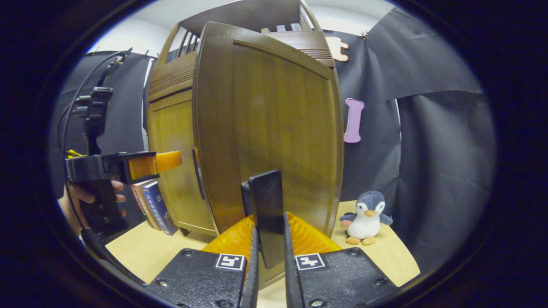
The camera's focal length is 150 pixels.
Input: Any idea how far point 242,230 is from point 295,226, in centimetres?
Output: 4.1 cm.
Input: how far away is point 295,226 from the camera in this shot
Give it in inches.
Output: 4.1 in.
